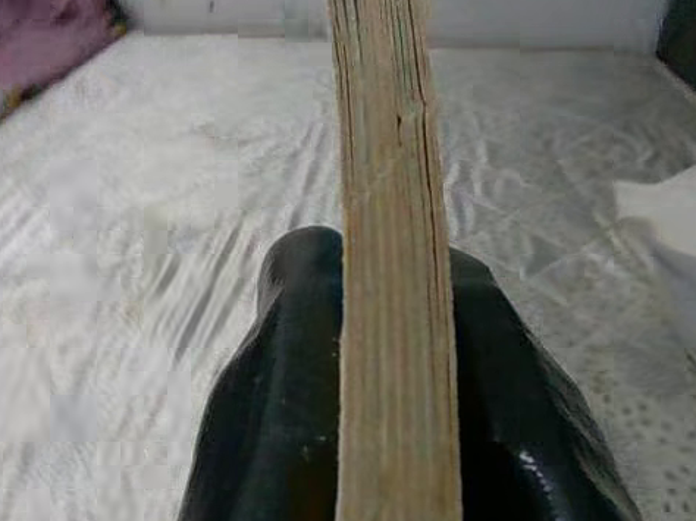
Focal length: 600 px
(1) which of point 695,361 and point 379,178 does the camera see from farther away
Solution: point 695,361
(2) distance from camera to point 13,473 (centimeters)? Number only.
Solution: 48.5
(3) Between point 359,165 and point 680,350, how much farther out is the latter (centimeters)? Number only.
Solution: 55.3
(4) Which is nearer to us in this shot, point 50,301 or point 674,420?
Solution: point 674,420
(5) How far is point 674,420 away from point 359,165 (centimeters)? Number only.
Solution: 58.4
